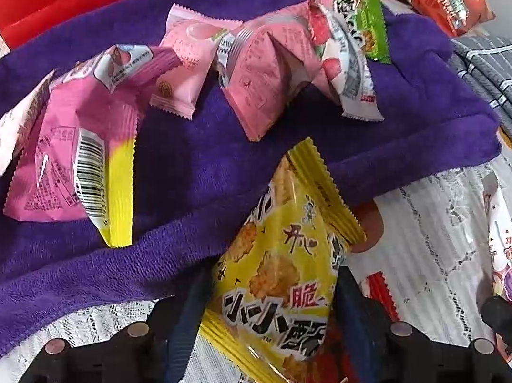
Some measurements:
[request] For a two-finger grasp, how wide is the yellow snack bag at pixel (267, 313), in cm? Roughly is fine.
[reply] 4 centimeters
[request] Which is at a greater distance from the camera, the yellow snack bag at pixel (267, 313) or the purple cloth at pixel (179, 178)?
[reply] the purple cloth
[request] Give me the depth of the green packet at pixel (357, 2). Report lengths in cm. Roughly is fine.
[reply] 17 centimeters
[request] Judging from the image, how far is the purple cloth at pixel (179, 178) from the yellow snack bag at pixel (267, 313), in cm? Roughly is fine.
[reply] 9 centimeters
